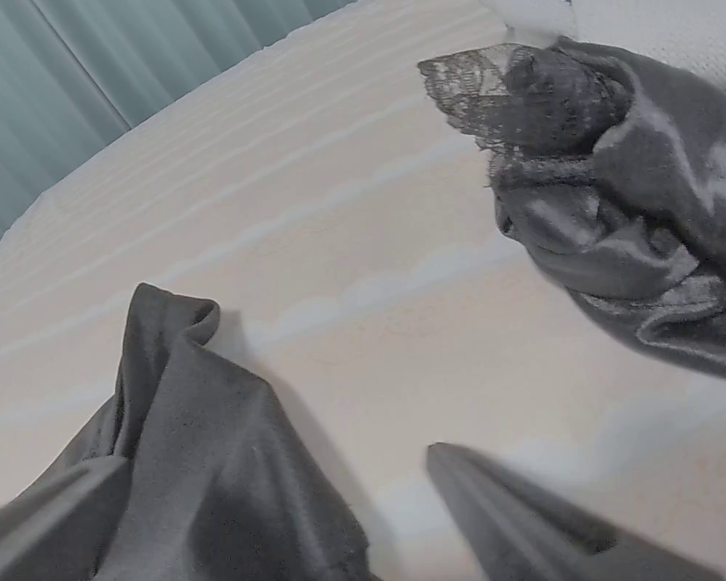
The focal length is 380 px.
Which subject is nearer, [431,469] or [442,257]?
[431,469]

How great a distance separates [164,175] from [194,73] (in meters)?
1.025

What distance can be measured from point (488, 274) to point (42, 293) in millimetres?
399

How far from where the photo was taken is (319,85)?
36.1 cm

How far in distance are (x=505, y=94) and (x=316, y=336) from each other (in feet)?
0.332

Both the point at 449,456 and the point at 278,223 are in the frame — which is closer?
the point at 449,456

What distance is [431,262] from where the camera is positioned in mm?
146

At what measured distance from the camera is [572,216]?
10.5cm

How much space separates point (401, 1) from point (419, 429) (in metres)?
0.643

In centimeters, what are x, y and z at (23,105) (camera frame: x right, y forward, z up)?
(-131.2, 100.8, 74.8)

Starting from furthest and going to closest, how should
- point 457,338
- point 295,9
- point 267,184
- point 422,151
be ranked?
1. point 295,9
2. point 267,184
3. point 422,151
4. point 457,338

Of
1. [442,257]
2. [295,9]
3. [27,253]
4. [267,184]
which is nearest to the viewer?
[442,257]

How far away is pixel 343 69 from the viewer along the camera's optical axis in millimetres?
369

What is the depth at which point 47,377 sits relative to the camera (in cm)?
18.9

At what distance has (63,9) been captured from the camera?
0.831m

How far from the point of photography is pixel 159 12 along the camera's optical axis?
3.083ft

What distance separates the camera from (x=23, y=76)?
3.068ft

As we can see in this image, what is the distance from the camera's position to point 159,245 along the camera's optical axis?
0.826ft

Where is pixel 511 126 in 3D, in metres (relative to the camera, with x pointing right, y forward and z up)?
(0.046, 0.108, 0.047)

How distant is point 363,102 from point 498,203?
0.610ft

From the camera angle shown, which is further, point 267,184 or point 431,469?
point 267,184

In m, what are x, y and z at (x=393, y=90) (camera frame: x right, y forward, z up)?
(0.029, 0.272, 0.150)

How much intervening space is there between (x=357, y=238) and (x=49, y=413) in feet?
0.651
